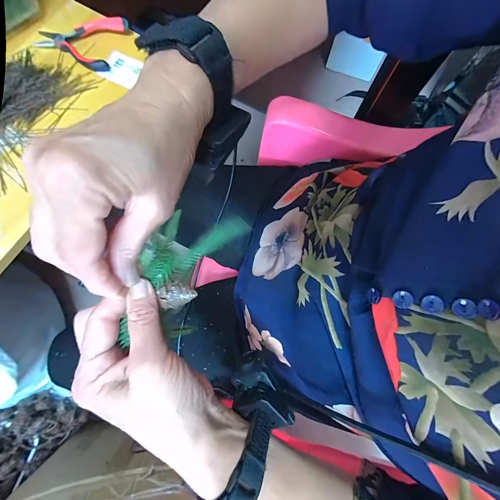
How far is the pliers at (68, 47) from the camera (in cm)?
38.9
